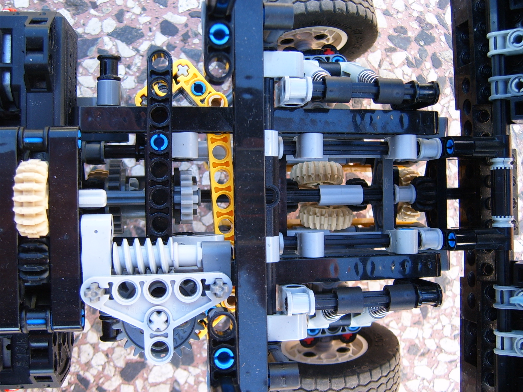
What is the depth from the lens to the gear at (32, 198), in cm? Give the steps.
Edge pixels: (30, 159), (30, 238)
True span across the view ≈ 2.2 cm
Apparent span = 238 - 159 = 79 px
Focal length ≈ 570 px
Distance from the camera = focal length * true span / apparent span = 570 * 2.2 / 79 = 15.9 cm
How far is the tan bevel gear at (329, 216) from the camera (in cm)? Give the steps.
Edge pixels: (299, 211), (353, 218)
True span across the view ≈ 2.2 cm
Apparent span = sqrt((353 - 299)^2 + (218 - 211)^2) = 54 px
Distance from the camera = focal length * true span / apparent span = 570 * 2.2 / 54 = 23.2 cm
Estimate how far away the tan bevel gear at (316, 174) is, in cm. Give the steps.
Edge pixels: (290, 174), (343, 174)
True span across the view ≈ 2.2 cm
Apparent span = 343 - 290 = 53 px
Distance from the camera = focal length * true span / apparent span = 570 * 2.2 / 53 = 23.7 cm
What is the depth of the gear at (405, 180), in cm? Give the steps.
Edge pixels: (410, 167), (408, 222)
True span across the view ≈ 2.3 cm
Apparent span = sqrt((410 - 408)^2 + (222 - 167)^2) = 55 px
Distance from the camera = focal length * true span / apparent span = 570 * 2.3 / 55 = 23.8 cm
